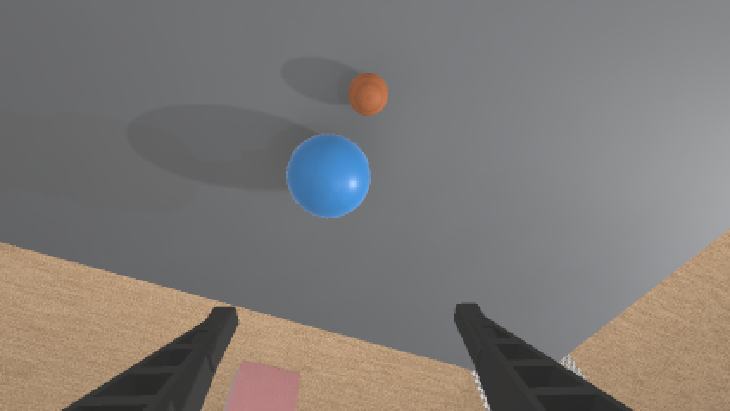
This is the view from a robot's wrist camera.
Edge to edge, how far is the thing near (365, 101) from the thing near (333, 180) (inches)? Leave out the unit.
0.8

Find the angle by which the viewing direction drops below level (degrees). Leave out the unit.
61

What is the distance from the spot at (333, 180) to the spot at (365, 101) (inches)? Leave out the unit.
2.5

